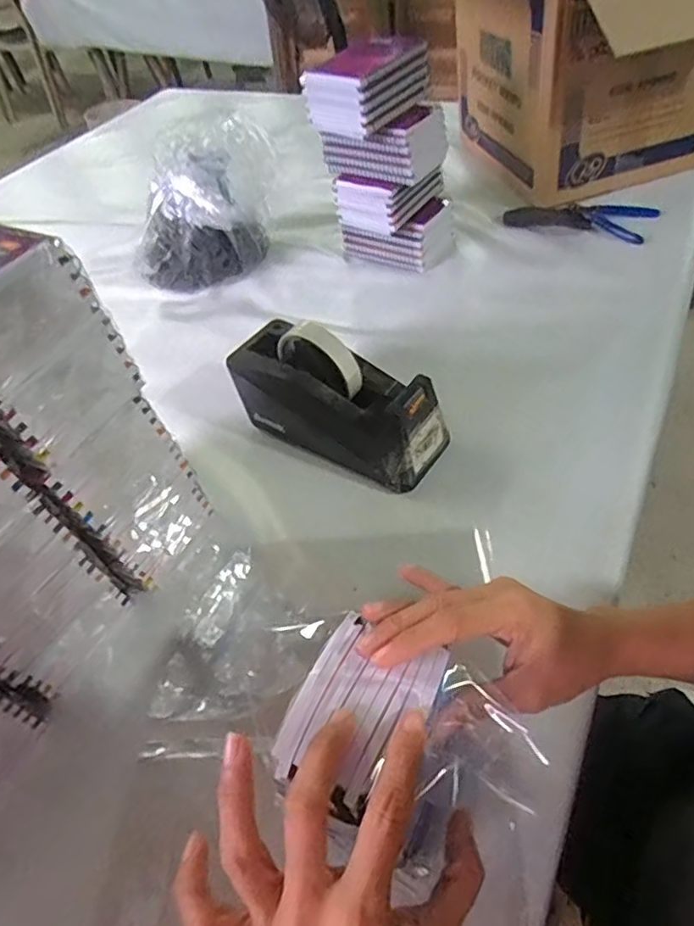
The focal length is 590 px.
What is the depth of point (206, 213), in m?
0.726
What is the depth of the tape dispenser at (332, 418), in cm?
55.8
